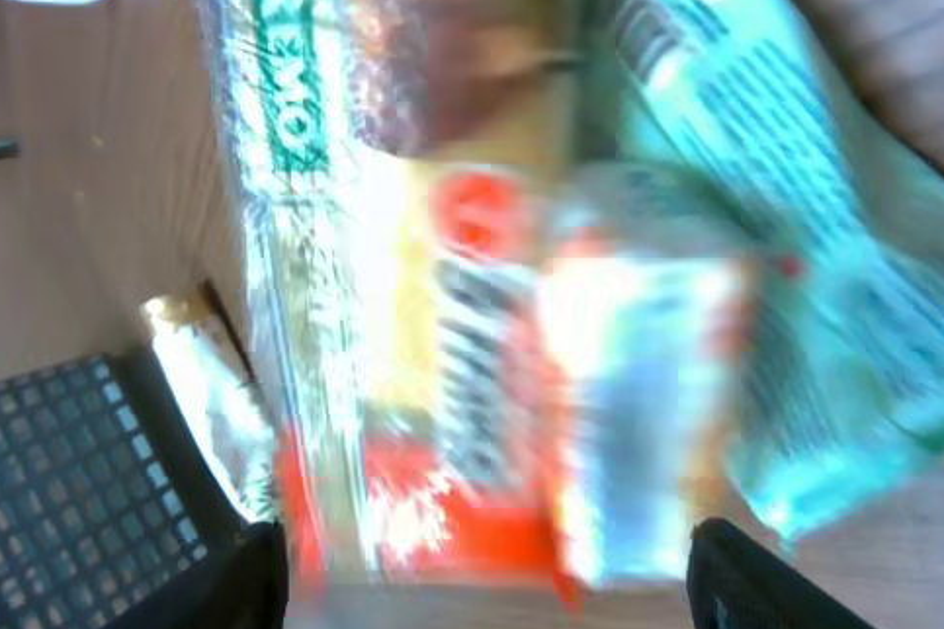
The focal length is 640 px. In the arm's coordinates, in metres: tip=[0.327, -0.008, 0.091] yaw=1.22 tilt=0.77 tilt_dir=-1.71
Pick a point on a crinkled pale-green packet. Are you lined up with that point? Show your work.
Crinkled pale-green packet: pixel (935, 340)
Spot straight below the gripper: (654, 408)
Gap right in the picture: about 0.036 m
Gap up in the picture: about 0.023 m
Picture right, in the arm's axes = (cos(yaw), sin(yaw)) = (cos(1.22), sin(1.22)) = (0.344, 0.939)
Picture up, in the arm's axes = (-sin(yaw), cos(yaw)) = (-0.939, 0.344)
Move = gap right * picture right + gap up * picture up = 0.036 * (0.344, 0.939) + 0.023 * (-0.939, 0.344) = (-0.009, 0.042) m
Target = tip + move = (0.327, -0.008) + (-0.009, 0.042) = (0.318, 0.034) m
Distance to move = sqrt((-0.009)^2 + 0.042^2) = 0.043 m
Lined up (within 0.02 m)? 0.043 >= 0.02, so no
